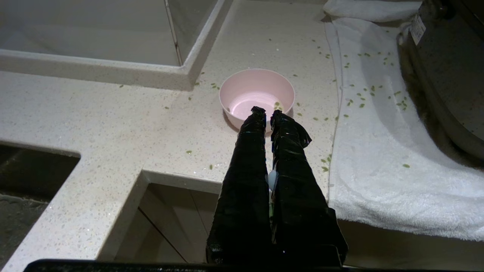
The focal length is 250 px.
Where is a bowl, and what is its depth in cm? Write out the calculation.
Position in the image: (257, 94)
Edge pixels: (221, 105), (292, 85)
Size in pixels = sqrt((292 - 221)**2 + (105 - 85)**2) = 74 px
Real size ~ 12.4 cm
Depth = focal length * real size / size in pixels = 250 * 12.4 / 74 = 41.9 cm
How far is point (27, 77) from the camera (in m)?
0.499
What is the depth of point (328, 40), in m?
0.573
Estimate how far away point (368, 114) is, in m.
0.428
